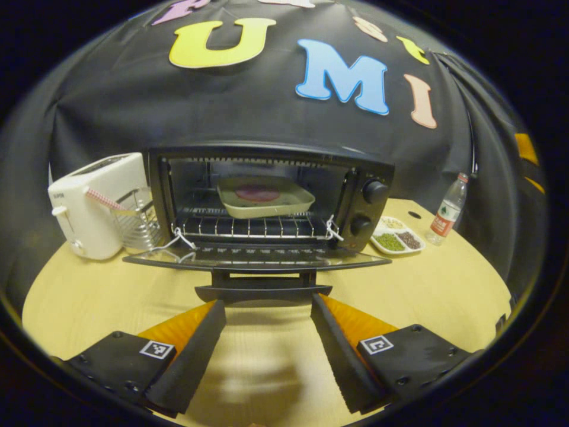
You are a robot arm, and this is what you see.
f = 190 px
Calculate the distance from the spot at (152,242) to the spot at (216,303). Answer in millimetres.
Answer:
245 mm
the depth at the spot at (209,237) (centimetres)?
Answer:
25.3 cm
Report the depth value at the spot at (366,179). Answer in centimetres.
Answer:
25.0 cm
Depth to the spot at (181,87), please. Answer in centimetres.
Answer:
37.7 cm
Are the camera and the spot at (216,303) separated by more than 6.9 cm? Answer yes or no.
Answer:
yes
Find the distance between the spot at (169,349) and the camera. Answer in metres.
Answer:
0.055 m
